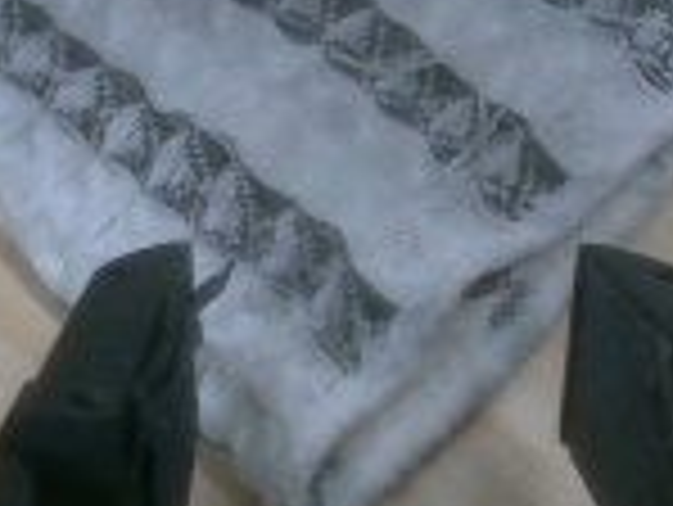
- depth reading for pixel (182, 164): 0.14m
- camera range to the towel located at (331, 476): 0.12m
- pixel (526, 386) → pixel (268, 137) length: 0.05m
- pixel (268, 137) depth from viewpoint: 0.14m
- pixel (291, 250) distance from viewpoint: 0.13m
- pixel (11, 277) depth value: 0.13m
